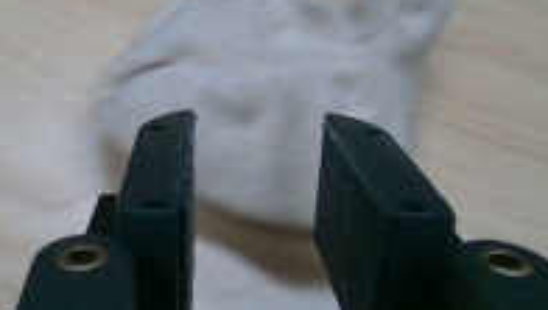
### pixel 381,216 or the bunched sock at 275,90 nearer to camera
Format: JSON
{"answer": "pixel 381,216"}

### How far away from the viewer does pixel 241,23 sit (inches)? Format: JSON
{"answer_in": 6.5}

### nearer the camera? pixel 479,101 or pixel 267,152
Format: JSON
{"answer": "pixel 267,152"}

